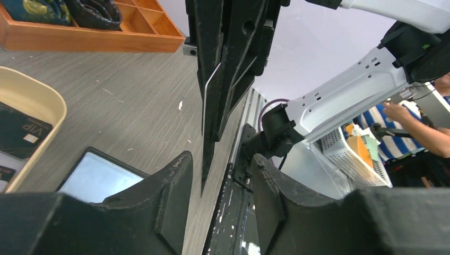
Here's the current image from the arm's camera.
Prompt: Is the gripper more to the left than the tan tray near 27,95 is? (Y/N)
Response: N.

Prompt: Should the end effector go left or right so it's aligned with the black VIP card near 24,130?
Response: Left.

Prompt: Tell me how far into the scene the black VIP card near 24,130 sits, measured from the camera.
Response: 26.7 cm.

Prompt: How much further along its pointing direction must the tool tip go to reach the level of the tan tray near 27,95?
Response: 13.4 cm.

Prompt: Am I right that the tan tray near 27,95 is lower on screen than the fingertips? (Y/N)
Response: N.

